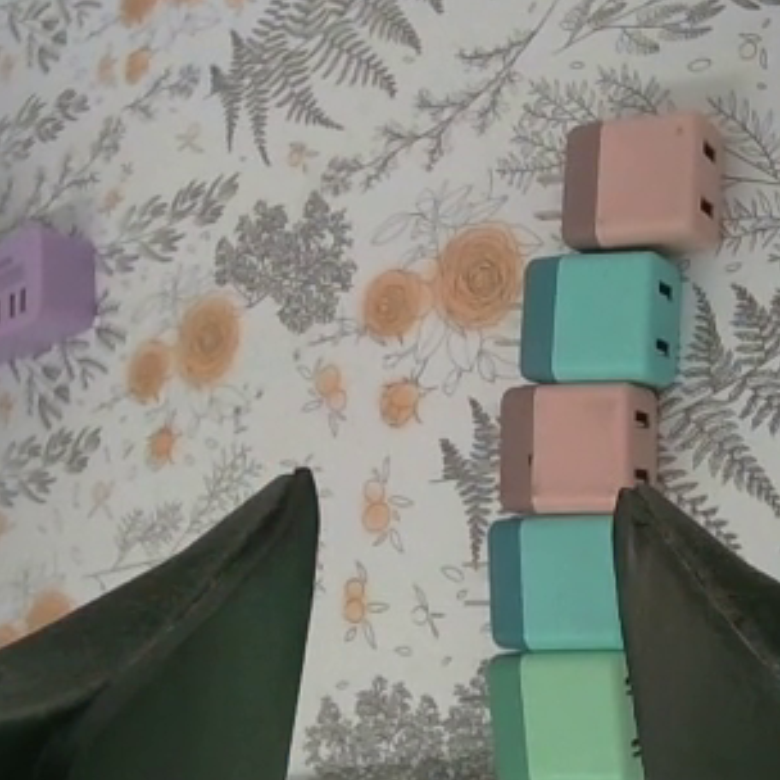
Edge to edge, the teal plug at (599, 311) spans 49 mm.
As far as I can tell, the purple power strip is 484 mm from the camera.
The estimated depth of the teal plug at (599, 311) from the camera is 313 mm.
